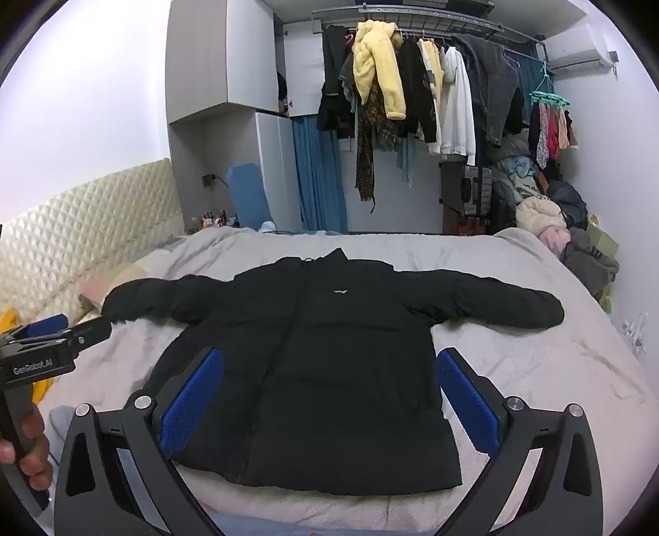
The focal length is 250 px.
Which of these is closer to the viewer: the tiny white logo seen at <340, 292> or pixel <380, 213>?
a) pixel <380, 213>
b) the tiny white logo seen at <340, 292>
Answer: b
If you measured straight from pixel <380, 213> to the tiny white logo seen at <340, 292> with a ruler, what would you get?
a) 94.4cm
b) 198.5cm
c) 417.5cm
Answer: b
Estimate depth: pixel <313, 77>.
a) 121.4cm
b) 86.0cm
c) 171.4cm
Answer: c
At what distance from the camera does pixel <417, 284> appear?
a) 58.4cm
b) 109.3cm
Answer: a
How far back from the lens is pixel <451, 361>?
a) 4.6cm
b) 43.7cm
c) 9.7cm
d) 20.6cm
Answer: c
